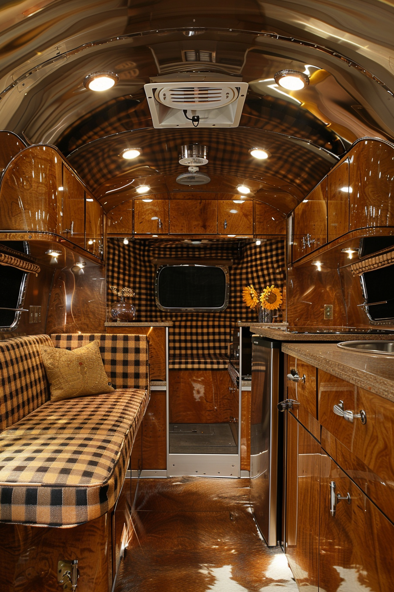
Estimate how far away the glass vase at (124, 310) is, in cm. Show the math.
Edges: (110, 309), (135, 309)
Real size ~ 22.1 cm
Apparent size = 135 - 110 = 25 px
Focal length ~ 430 px
Depth = focal length * real size / apparent size = 430 * 22.1 / 25 = 380.1 cm
